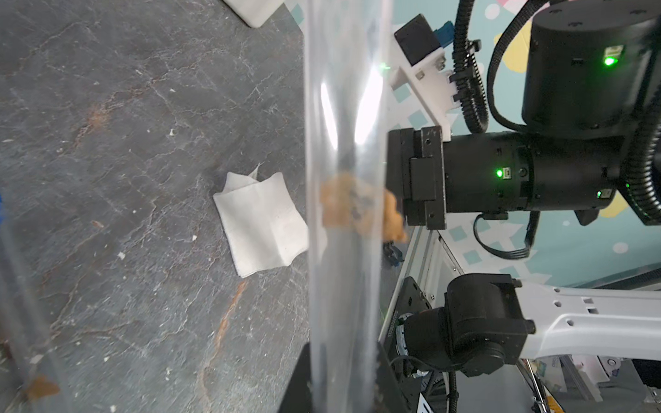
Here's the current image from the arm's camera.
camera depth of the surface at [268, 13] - 422 mm
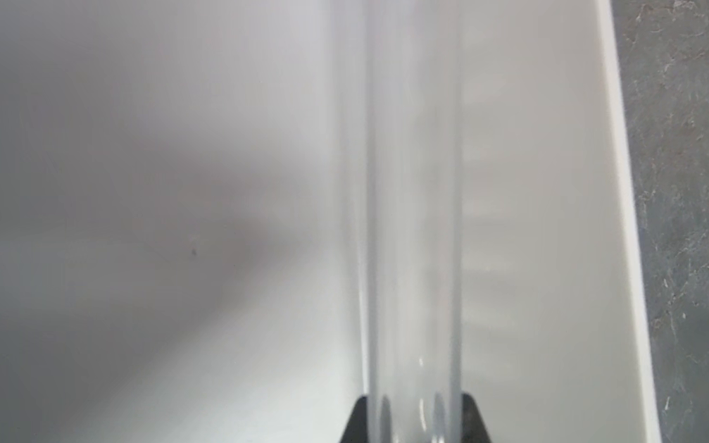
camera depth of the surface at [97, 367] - 108 mm
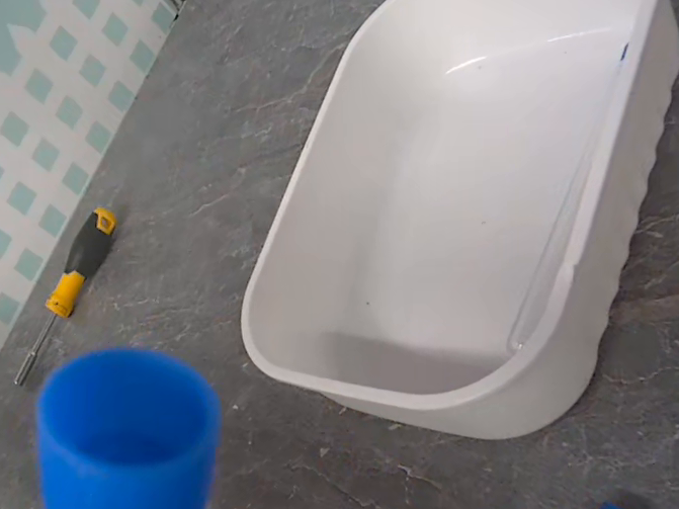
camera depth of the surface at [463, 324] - 386 mm
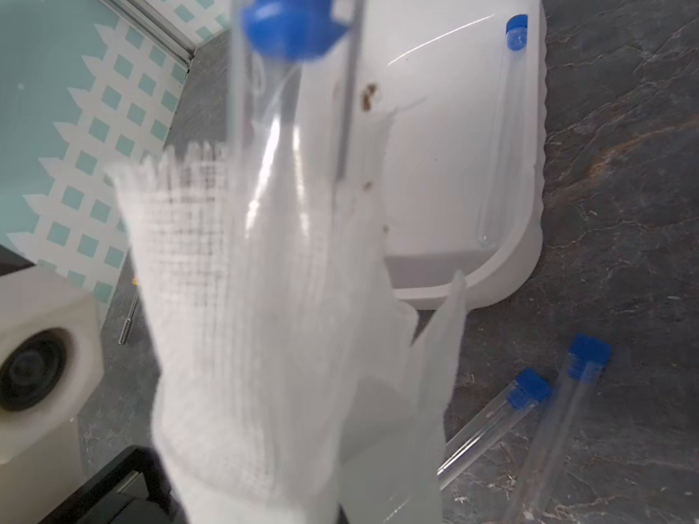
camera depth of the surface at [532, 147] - 241 mm
